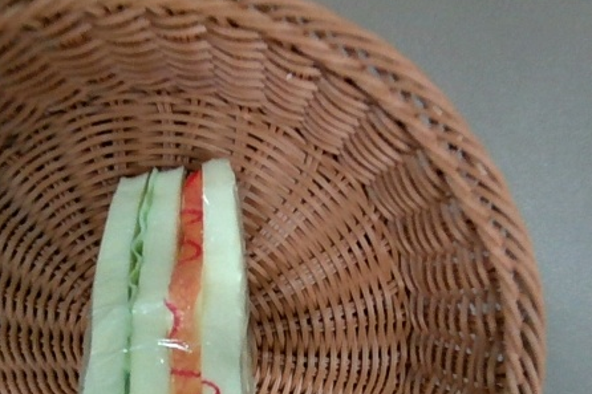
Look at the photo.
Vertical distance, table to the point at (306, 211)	17 millimetres
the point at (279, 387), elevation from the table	16 millimetres
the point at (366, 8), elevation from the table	0 millimetres
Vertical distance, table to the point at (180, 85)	18 millimetres
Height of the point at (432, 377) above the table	25 millimetres
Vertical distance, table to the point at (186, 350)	89 millimetres
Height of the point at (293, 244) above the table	17 millimetres
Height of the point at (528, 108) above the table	0 millimetres
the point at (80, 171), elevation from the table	16 millimetres
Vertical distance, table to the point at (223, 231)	57 millimetres
